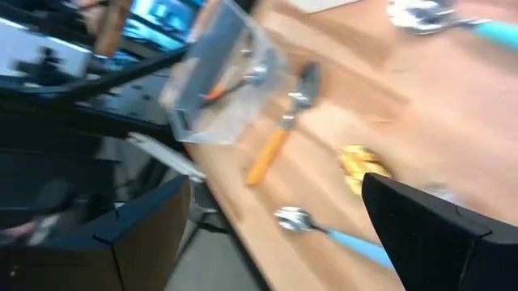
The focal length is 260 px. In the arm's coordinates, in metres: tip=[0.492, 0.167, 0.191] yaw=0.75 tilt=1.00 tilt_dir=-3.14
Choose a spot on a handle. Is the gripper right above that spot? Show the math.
Handle: pixel (260, 168)
Spot straight below the gripper: (432, 199)
Gap right in the picture ≈ -0.203 m
Gap up in the picture ≈ 0.050 m
Picture right, in the arm's axes = (cos(yaw), sin(yaw)) = (cos(0.75), sin(0.75)) = (0.732, 0.682)
Picture up, in the arm's axes = (-sin(yaw), cos(yaw)) = (-0.682, 0.732)
Move = gap right × picture right + gap up × picture up = -0.203 × (0.732, 0.682) + 0.050 × (-0.682, 0.732) = (-0.183, -0.102) m
New position = tip + move = (0.492, 0.167) + (-0.183, -0.102) = (0.309, 0.065) m
Length of the move = √((-0.183)² + (-0.102)²) = 0.210 m
Lined up (within 0.02 m)? 0.210 ≥ 0.02, so no
